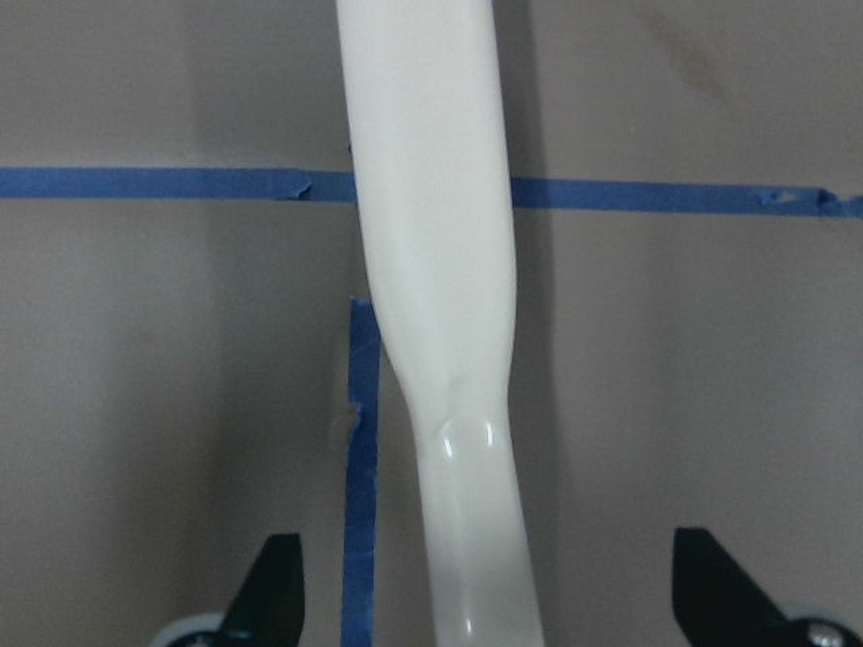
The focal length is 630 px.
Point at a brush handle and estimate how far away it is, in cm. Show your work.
Location: (418, 59)
Opposite edges: (382, 328), (512, 316)
Span in the image = √((512 - 382)² + (328 - 316)²) = 131 px
Actual span ≈ 3.4 cm
Distance = focal length × actual span / span in the image = 630 × 3.4 / 131 = 16.4 cm
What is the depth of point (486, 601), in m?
0.167
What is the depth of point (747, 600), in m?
0.114
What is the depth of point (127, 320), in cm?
20.1
